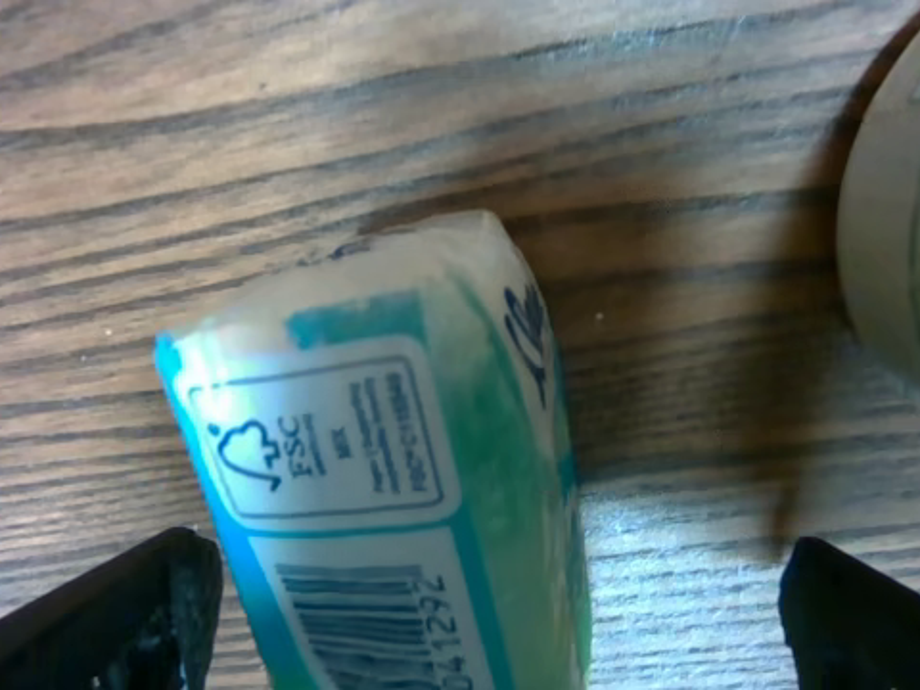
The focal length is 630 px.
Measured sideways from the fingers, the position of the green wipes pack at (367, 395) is 0.7 cm to the left.
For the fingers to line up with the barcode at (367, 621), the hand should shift 0.9 cm to the left.
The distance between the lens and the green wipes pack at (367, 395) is 4.1 cm.
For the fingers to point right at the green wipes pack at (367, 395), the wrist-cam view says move up.
